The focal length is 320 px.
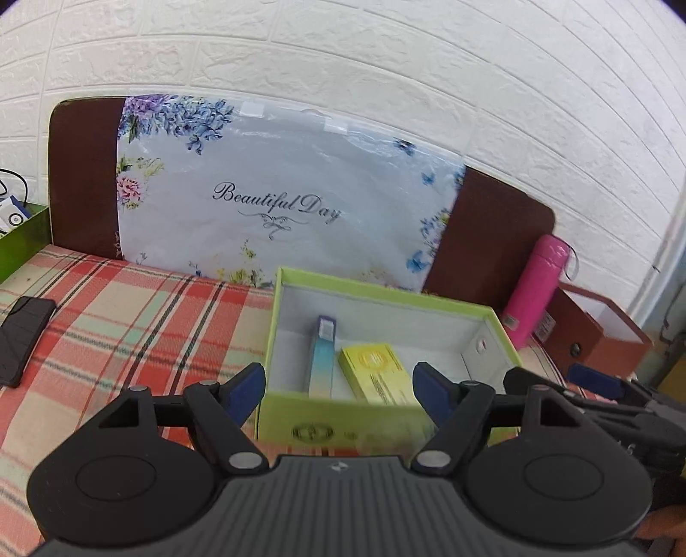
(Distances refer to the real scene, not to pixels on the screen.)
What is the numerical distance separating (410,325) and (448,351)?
85 mm

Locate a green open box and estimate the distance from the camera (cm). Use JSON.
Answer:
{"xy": [386, 422], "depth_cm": 24.4}

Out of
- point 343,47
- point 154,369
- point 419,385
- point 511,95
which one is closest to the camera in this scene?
point 419,385

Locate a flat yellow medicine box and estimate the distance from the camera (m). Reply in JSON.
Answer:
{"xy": [377, 372], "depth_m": 0.346}

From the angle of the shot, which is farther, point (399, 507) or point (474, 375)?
point (474, 375)

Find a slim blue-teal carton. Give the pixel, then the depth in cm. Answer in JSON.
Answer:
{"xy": [322, 357], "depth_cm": 32.0}

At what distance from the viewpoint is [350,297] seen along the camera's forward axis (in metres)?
0.360

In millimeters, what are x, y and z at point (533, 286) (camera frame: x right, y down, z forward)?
(316, -6, 447)

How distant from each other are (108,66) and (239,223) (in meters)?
0.334

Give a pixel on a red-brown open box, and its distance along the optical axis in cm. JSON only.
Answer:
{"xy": [600, 338], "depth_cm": 37.6}

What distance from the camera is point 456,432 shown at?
0.229 feet

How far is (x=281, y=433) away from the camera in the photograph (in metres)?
0.249

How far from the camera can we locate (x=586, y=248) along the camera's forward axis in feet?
1.661

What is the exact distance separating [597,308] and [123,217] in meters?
0.987

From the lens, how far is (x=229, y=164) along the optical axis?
37.1 centimetres

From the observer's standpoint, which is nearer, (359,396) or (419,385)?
(419,385)

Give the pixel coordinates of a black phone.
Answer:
(21, 338)

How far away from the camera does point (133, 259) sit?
43.1 cm

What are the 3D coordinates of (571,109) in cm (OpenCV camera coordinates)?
(38.7, -29.9, 35.8)

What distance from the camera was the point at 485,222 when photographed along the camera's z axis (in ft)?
1.452

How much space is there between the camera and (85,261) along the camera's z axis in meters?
0.389

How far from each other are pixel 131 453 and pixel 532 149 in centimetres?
56.0

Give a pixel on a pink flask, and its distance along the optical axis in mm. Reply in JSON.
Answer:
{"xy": [536, 287], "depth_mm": 444}
